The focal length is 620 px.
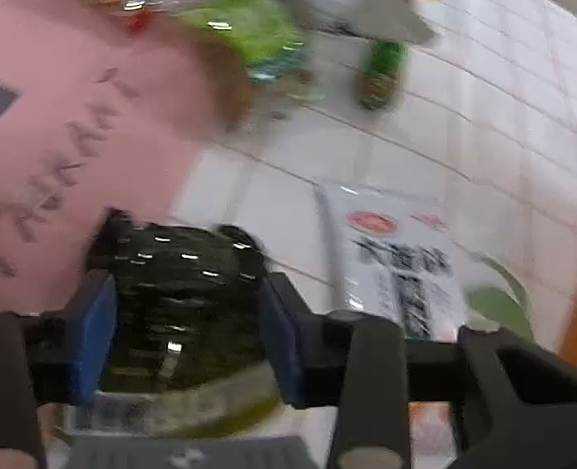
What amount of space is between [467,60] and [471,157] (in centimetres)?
9.6

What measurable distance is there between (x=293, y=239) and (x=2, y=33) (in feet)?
0.547

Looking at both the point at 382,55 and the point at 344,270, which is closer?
the point at 344,270

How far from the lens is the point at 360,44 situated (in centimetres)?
35.2

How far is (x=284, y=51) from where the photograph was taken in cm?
26.4

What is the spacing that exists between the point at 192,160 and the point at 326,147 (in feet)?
0.222

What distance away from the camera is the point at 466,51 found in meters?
0.393

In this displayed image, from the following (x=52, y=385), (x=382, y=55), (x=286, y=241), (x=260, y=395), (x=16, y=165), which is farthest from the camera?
(x=382, y=55)

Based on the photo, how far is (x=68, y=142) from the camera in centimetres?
24.0

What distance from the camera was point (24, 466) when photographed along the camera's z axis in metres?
0.057

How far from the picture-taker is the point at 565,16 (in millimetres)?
511

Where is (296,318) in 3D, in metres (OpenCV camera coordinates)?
(0.002, 0.015, 0.108)

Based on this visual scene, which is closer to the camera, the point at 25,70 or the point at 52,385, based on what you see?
the point at 52,385

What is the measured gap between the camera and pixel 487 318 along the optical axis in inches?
10.37

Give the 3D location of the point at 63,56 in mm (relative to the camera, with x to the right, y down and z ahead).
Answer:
(-104, -82, 266)

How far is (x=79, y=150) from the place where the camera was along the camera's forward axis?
0.240m

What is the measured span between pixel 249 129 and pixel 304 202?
0.146 ft

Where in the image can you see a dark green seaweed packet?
[183, 269]
